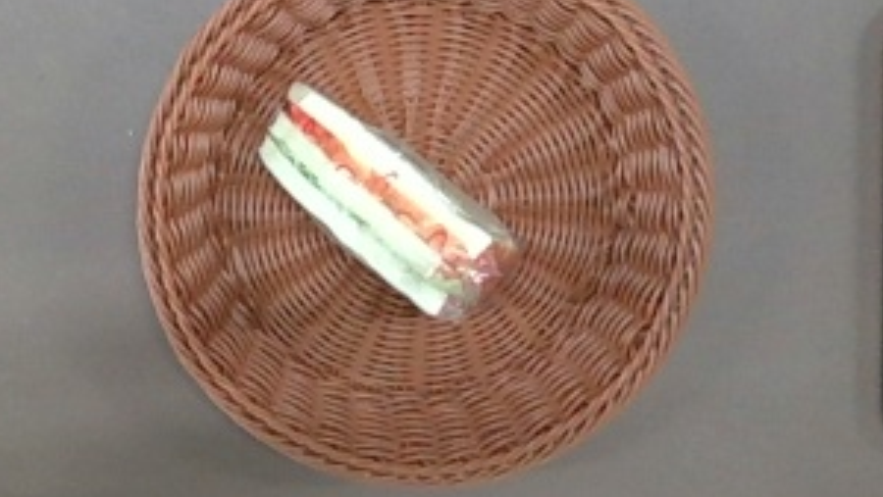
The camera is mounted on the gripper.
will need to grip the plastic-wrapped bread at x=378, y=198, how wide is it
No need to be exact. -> ~6 centimetres
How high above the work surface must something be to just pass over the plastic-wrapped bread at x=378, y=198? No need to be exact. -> ~13 centimetres
